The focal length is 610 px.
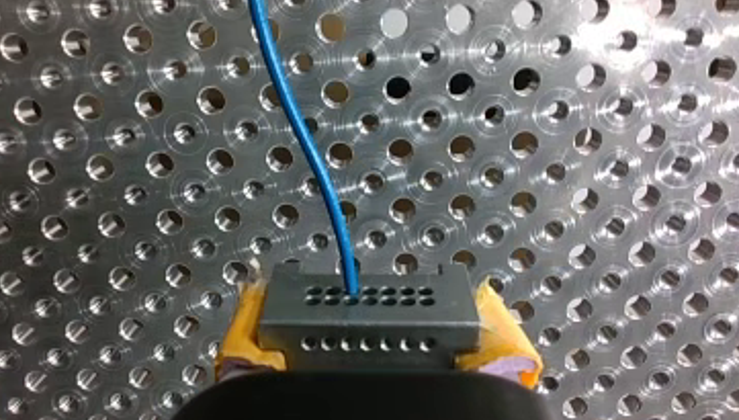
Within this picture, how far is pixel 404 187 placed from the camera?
206 millimetres

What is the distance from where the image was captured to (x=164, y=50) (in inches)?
7.65

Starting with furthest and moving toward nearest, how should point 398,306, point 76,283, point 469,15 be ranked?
1. point 76,283
2. point 469,15
3. point 398,306

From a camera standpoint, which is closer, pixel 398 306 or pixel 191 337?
pixel 398 306

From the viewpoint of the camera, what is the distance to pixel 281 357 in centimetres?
11.6

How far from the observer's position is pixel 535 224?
21.0cm

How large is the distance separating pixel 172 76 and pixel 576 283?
153 mm

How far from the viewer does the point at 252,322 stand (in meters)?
0.120

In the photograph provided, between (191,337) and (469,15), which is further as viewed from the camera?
(191,337)

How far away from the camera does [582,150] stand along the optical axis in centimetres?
20.3

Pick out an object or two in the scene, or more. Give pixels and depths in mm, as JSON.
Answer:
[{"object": "dark grey connector", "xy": [365, 312], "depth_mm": 115}]

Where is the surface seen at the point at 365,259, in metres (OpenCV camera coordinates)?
(-0.001, 0.017, 0.215)

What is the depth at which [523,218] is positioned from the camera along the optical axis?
209 mm

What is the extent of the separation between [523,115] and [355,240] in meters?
0.069

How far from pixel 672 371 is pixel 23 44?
248 millimetres

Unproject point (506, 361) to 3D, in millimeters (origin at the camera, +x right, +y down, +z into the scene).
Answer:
(25, 28, 113)

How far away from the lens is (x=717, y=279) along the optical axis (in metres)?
0.215

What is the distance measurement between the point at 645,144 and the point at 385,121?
8.4 centimetres
